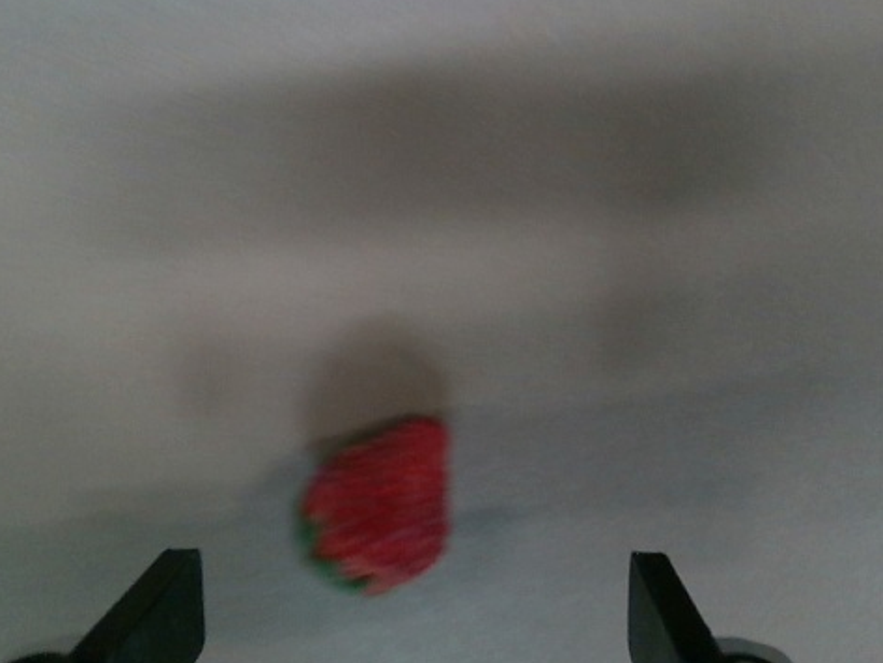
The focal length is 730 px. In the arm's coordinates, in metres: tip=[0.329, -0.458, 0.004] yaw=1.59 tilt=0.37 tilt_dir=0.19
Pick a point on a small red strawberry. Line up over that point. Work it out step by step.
Small red strawberry: at (376, 514)
Going straight down, the gripper lands at: (417, 567)
Error right in the image ≈ -0.008 m
Error up in the image ≈ 0.019 m
Image right, in the arm's axes = (cos(yaw), sin(yaw)) = (cos(1.59), sin(1.59)) = (-0.019, 1.000)
Image up, in the arm's axes = (-sin(yaw), cos(yaw)) = (-1.000, -0.019)
Move = error right * image right + error up * image up = -0.008 * (-0.019, 1.000) + 0.019 * (-1.000, -0.019) = (-0.019, -0.008) m
Goal = tip + move = (0.329, -0.458) + (-0.019, -0.008) = (0.310, -0.466) m
Length of the move = sqrt((-0.019)^2 + (-0.008)^2) = 0.021 m
Lined up before moving (within 0.02 m)? 0.021 >= 0.02, so no
